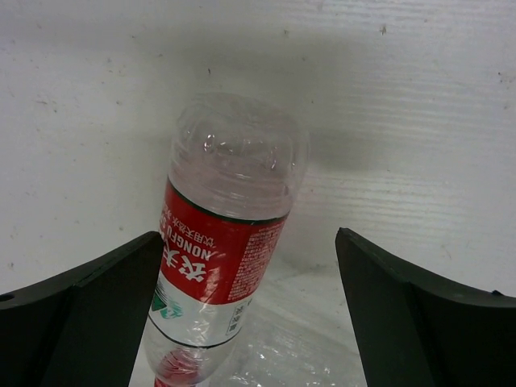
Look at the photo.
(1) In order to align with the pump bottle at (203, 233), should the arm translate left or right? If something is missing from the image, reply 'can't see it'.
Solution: can't see it
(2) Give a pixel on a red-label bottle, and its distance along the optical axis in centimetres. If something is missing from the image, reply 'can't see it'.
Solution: (222, 234), 13.7 cm
